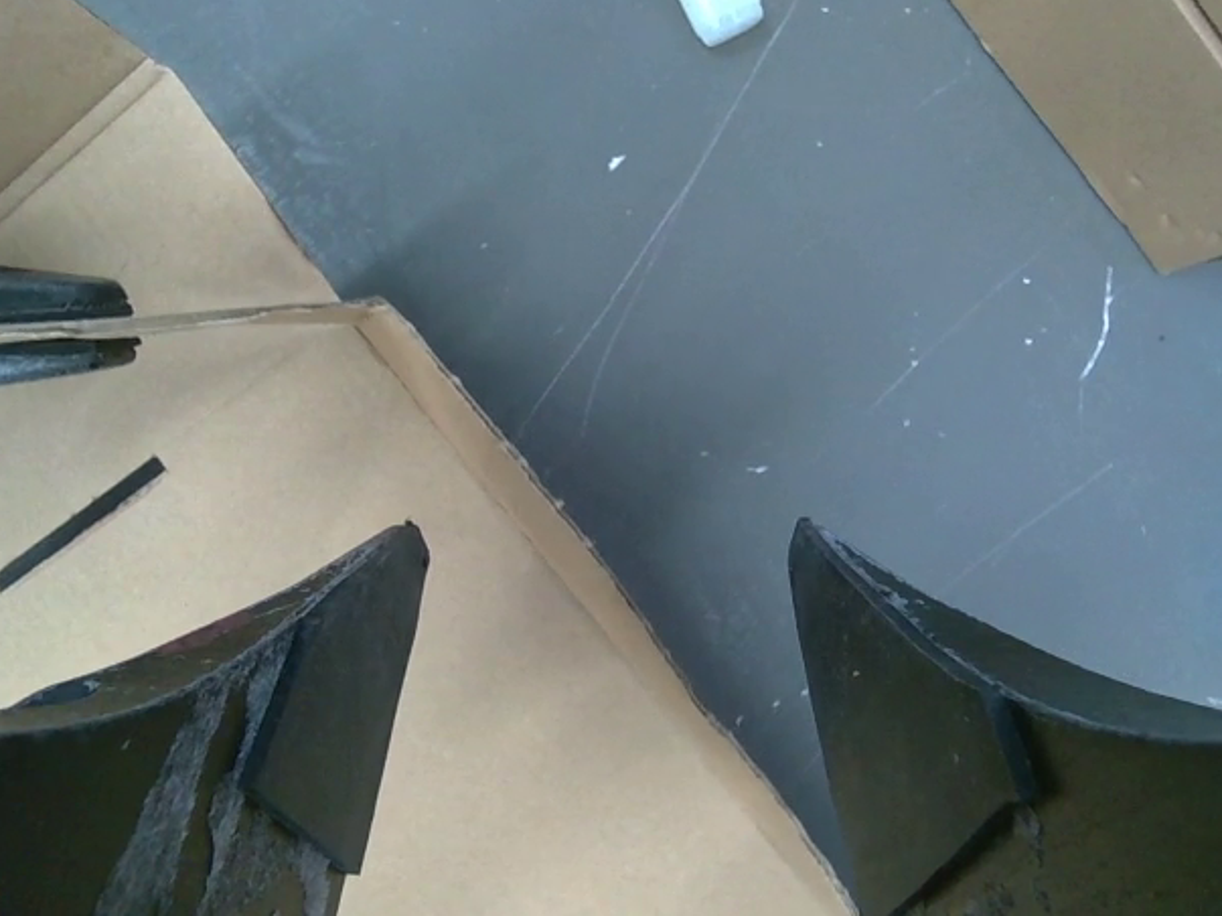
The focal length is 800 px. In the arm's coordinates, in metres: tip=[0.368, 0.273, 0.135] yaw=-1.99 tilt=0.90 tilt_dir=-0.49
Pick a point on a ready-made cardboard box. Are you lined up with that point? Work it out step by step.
Ready-made cardboard box: at (560, 779)
Where the gripper would land if lowered vertically: (577, 507)
Error right in the picture ≈ -0.005 m
Error up in the picture ≈ -0.082 m
Picture right, in the arm's axes = (cos(yaw), sin(yaw)) = (cos(-1.99), sin(-1.99)) = (-0.407, -0.913)
Picture up, in the arm's axes = (-sin(yaw), cos(yaw)) = (0.913, -0.407)
Move = error right * picture right + error up * picture up = -0.005 * (-0.407, -0.913) + (-0.082) * (0.913, -0.407) = (-0.073, 0.038) m
Goal = tip + move = (0.368, 0.273) + (-0.073, 0.038) = (0.295, 0.311) m
Length of the move = sqrt((-0.073)^2 + 0.038^2) = 0.082 m
Lined up (within 0.02 m)? 0.082 >= 0.02, so no
